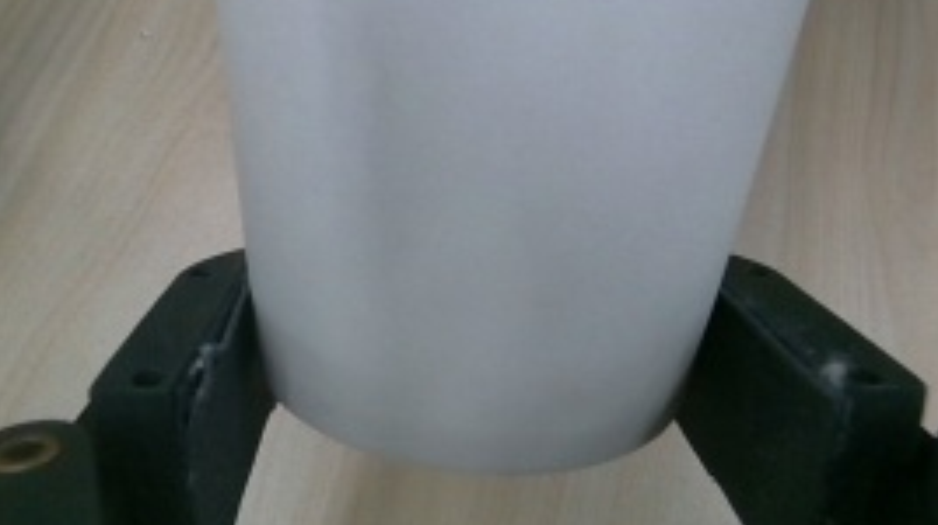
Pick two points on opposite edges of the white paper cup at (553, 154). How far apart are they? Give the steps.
Physical size ≈ 4.8 cm
Edges: (239, 154), (757, 154)
Apparent size = 757 - 239 = 518 px
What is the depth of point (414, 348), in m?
0.072
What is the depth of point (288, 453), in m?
0.162
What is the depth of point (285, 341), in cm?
8.0
